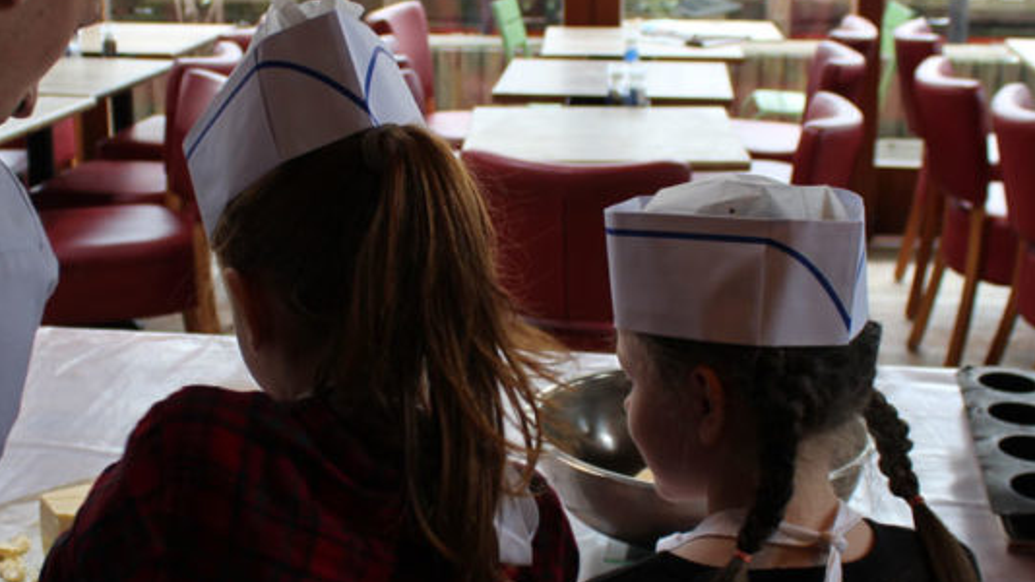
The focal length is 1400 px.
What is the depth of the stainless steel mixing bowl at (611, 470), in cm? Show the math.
Edges: (562, 382), (651, 549)
Physical size ≈ 16.9 cm
Size in the image = √((651 − 562)² + (549 − 382)²) = 189 px
Depth = focal length × physical size ÷ size in the image = 1400 × 16.9 ÷ 189 = 125.2 cm
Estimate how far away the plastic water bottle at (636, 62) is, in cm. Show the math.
Edges: (631, 28), (639, 106)
Physical size ≈ 22.2 cm
Size in the image = √((639 − 631)² + (106 − 28)²) = 78 px
Depth = focal length × physical size ÷ size in the image = 1400 × 22.2 ÷ 78 = 398.5 cm
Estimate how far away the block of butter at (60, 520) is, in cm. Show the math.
Edges: (85, 481), (44, 554)
Physical size ≈ 7.6 cm
Size in the image = √((85 − 44)² + (554 − 481)²) = 84 px
Depth = focal length × physical size ÷ size in the image = 1400 × 7.6 ÷ 84 = 126.7 cm
